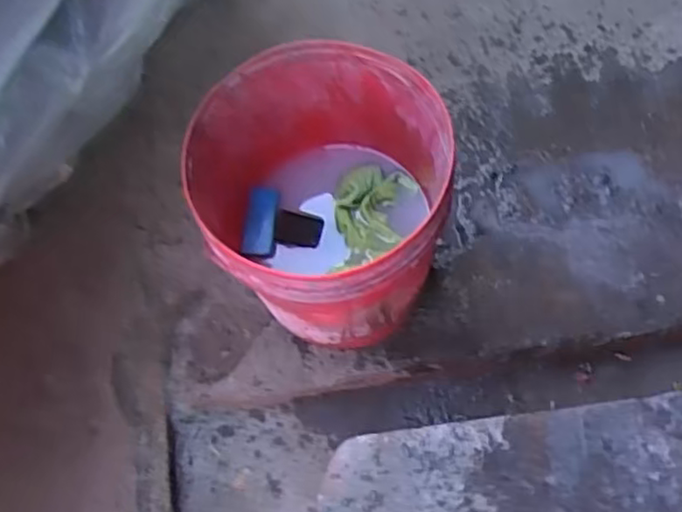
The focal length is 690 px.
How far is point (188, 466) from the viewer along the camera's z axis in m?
1.103

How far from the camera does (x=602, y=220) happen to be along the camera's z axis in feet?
3.716

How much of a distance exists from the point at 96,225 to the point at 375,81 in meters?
0.622

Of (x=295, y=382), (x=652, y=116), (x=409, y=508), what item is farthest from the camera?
(x=652, y=116)

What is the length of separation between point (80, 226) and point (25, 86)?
0.393 meters

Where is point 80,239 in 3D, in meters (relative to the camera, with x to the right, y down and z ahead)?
(-0.452, -0.029, 1.236)

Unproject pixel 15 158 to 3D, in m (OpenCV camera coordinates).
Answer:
(-0.404, -0.121, 0.888)

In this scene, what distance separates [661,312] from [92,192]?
98.8 cm

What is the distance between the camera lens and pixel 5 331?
42.78 inches

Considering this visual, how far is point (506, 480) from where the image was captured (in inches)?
24.00

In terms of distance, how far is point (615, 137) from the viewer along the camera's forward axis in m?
1.182

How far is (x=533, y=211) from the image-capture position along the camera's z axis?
115.5 cm

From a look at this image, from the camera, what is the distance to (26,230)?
3.763 ft

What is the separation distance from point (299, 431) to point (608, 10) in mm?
962

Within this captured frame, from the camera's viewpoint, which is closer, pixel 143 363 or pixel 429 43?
pixel 143 363

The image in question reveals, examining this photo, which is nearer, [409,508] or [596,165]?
[409,508]

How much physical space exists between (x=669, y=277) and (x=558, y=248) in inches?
7.11

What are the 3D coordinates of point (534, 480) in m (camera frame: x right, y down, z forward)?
(0.173, 0.200, 0.606)

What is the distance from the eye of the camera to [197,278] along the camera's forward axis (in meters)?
1.164

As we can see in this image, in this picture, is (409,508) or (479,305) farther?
(479,305)

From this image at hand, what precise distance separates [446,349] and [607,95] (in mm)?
553

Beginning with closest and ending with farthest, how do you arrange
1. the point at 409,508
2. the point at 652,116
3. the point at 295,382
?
the point at 409,508
the point at 295,382
the point at 652,116

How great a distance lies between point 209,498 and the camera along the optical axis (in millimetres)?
1097
